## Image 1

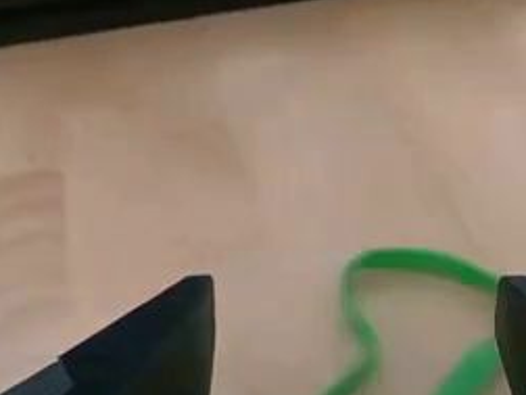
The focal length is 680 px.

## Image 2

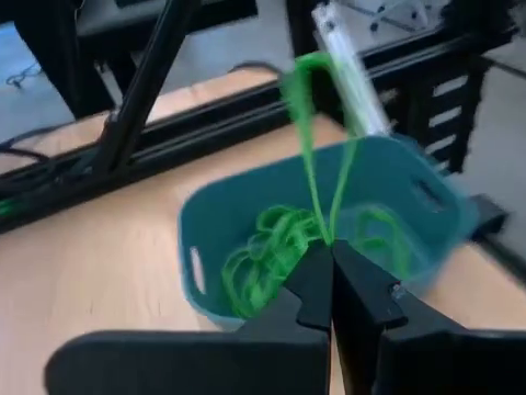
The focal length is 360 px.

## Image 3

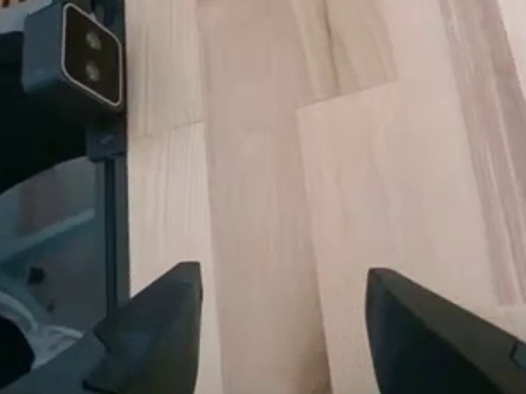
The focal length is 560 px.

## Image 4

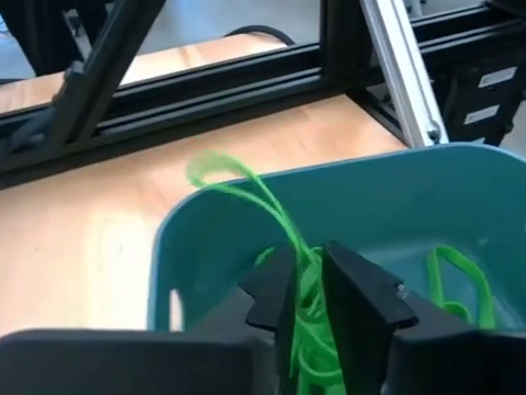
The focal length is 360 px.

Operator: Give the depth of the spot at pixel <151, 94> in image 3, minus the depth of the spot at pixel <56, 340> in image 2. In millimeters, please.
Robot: 43 millimetres
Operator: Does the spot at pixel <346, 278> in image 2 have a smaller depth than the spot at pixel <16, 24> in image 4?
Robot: yep
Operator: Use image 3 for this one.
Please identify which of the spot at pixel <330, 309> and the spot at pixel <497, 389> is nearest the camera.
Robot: the spot at pixel <497, 389>
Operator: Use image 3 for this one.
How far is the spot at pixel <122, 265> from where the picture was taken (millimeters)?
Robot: around 267 millimetres
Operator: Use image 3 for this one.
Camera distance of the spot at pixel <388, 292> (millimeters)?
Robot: around 94 millimetres
